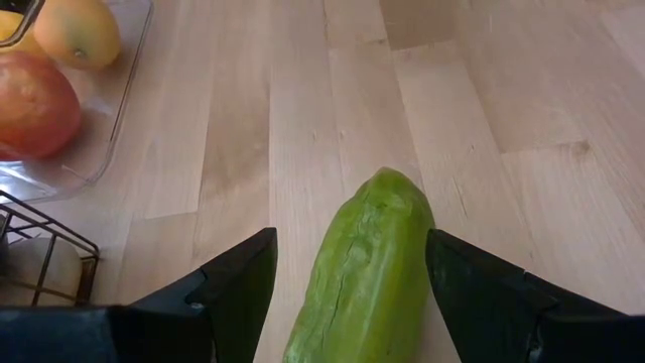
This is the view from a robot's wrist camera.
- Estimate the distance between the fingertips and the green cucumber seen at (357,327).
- 33 mm
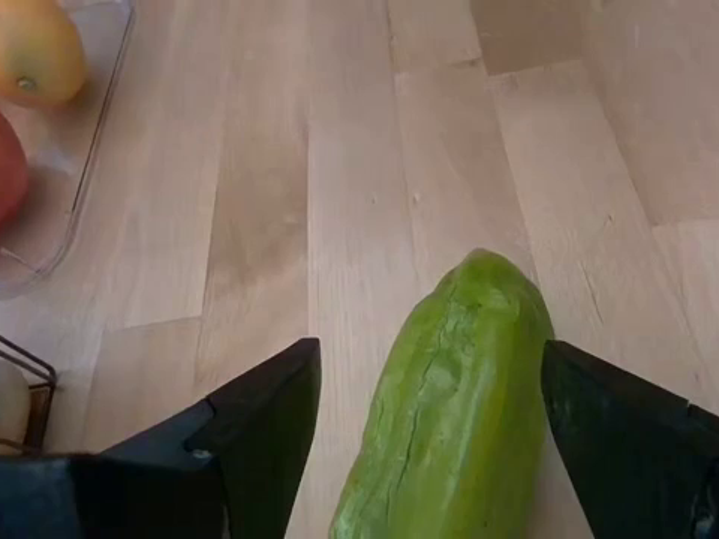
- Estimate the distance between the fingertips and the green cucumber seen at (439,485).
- 33 mm
